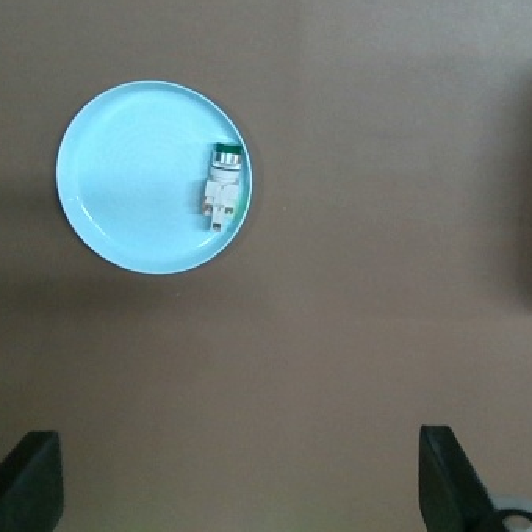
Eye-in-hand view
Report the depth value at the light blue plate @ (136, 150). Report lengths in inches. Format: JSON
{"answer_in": 22.9}
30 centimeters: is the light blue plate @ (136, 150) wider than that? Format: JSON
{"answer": false}
